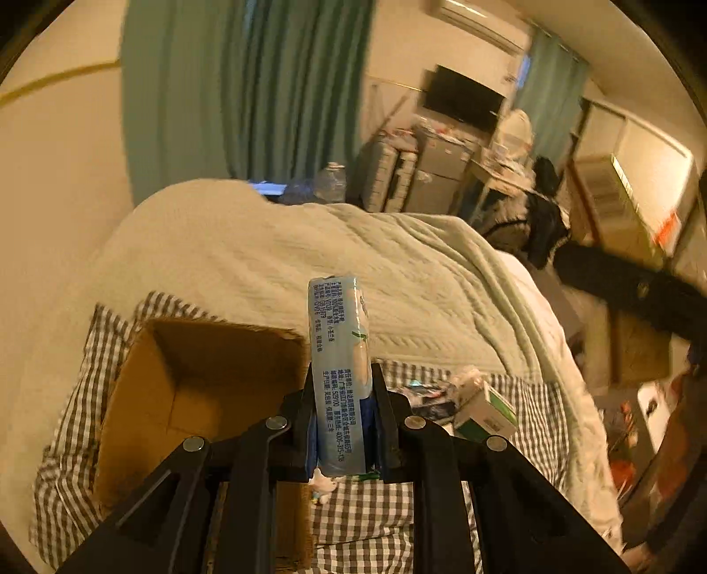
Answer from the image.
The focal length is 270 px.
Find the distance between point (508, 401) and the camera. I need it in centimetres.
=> 46.4
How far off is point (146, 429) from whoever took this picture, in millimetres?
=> 258
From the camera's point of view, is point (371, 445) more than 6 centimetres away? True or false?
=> True
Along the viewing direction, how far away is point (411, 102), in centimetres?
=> 172.8
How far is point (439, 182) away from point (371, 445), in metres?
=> 2.210
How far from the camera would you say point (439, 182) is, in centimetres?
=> 191.2
